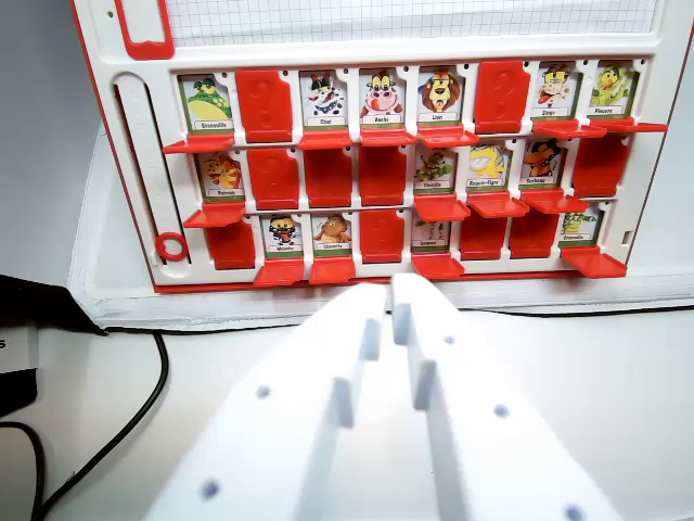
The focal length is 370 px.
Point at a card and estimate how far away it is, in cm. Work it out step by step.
Location: (206, 98)
Edge pixels: (183, 107), (229, 101)
Apparent span = √((229 - 183)² + (107 - 101)²) = 46 px
Actual span ≈ 2.6 cm
Distance = focal length · actual span / apparent span = 370 · 2.6 / 46 = 20.9 cm
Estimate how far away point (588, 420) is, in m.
0.235
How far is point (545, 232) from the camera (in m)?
0.240
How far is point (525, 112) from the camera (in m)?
0.210
